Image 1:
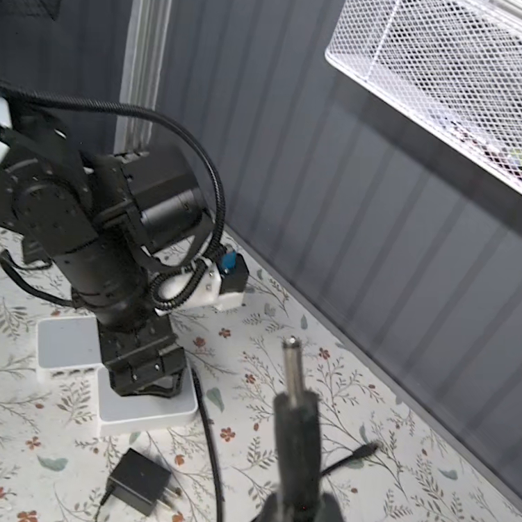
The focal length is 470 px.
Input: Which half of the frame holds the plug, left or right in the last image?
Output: left
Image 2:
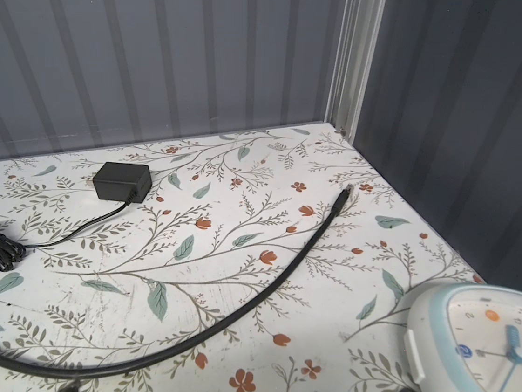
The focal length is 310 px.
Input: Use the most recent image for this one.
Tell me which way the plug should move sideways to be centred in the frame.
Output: right
